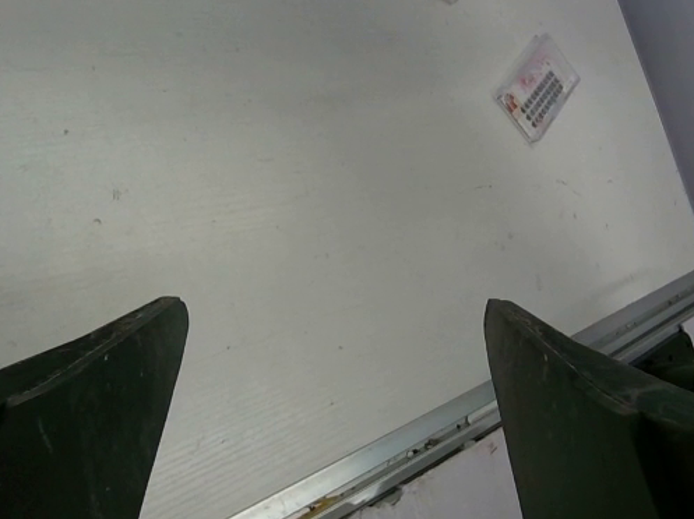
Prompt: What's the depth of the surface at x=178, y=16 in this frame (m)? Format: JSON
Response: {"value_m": 0.366}

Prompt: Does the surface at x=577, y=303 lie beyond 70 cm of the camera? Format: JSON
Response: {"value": false}

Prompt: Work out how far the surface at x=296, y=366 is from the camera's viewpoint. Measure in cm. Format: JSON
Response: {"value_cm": 36.5}

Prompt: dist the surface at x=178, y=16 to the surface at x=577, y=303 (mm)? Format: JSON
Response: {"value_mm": 424}

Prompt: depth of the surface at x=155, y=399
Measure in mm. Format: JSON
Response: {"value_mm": 132}

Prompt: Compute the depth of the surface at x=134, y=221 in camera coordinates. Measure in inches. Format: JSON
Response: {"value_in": 12.9}

